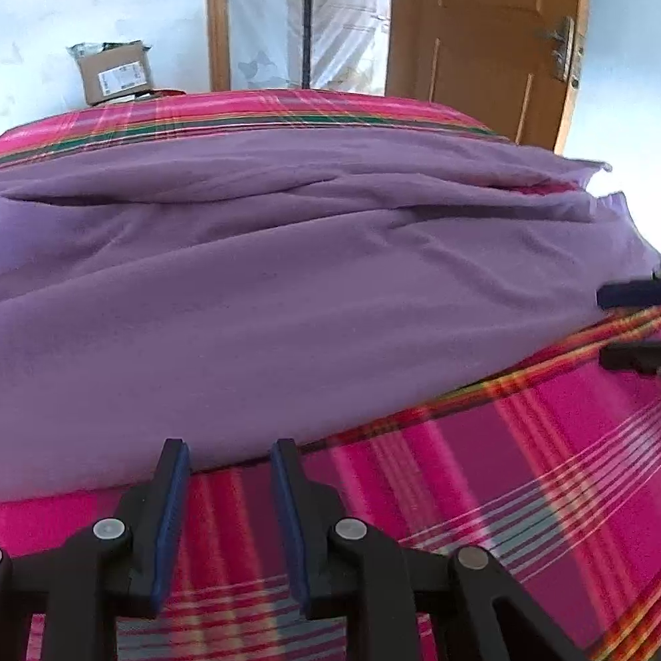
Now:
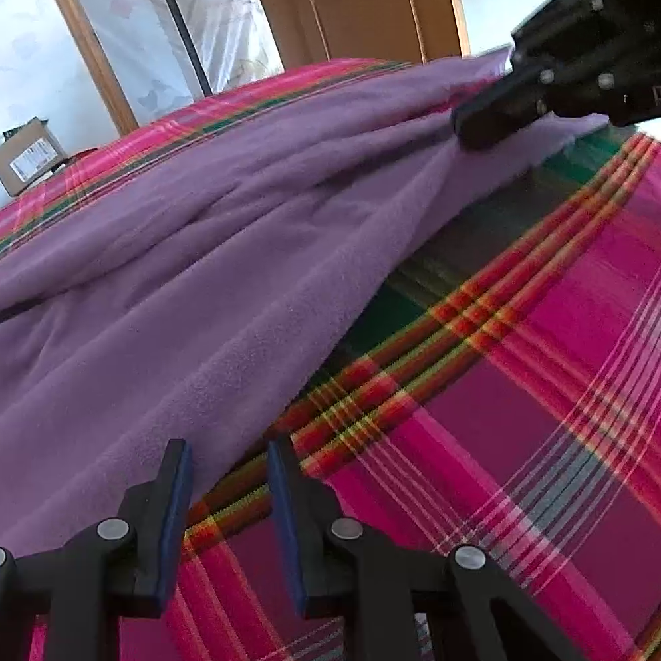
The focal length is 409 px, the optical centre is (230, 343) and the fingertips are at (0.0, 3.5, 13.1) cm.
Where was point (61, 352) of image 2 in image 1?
[123, 254]
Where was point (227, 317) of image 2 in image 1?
[290, 286]
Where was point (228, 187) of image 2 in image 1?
[325, 176]
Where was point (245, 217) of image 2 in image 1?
[332, 207]
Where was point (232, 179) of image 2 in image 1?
[331, 170]
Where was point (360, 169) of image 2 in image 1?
[441, 210]
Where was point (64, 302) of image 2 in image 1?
[141, 212]
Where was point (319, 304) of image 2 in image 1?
[375, 309]
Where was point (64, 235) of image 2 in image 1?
[149, 155]
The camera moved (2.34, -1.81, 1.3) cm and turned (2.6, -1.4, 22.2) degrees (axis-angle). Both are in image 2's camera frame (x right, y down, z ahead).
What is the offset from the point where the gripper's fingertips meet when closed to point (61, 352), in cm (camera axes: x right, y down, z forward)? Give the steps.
Same point in image 1: (123, 254)
Lens distortion: too large to triangulate
Depth ~ 18.6 cm
Right of the camera ~ -8.2 cm
Down from the camera ~ 0.5 cm
From the fingertips = (right, down, depth) - fingertips = (-8.2, 0.5, 18.6) - (0.0, 3.5, 13.1) = (-8.2, -3.0, 5.5) cm
Between the fingers? no
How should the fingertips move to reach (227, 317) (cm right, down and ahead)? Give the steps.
Same point in image 1: (290, 286)
Lens distortion: small
With the camera's turn undone = (290, 286) rotated by (-2.6, 1.4, -22.2) degrees = (277, 284)
Parallax in x = 277 - 227 = 50 px
Pixels from centre = 277 - 230 = 47 px
Depth = (focal length * move right - pixels from centre * move ahead) / parallax = (409 * 2.34 - 47 * 1.3) / 50 = (957.06 - 61.1) / 50 = 895.96 / 50 = 17.9 cm
Right of the camera = (x - centre x) * depth / focal length = (227 - 230) * 17.9 / 409 = -0.1 cm
Down from the camera = (y - centre y) * depth / focal length = (317 - 343) * 17.9 / 409 = -1.1 cm
From the fingertips = (right, down, depth) - fingertips = (-0.1, -1.1, 17.9) - (0.0, 3.5, 13.1) = (-0.1, -4.6, 4.8) cm
Between the fingers? no
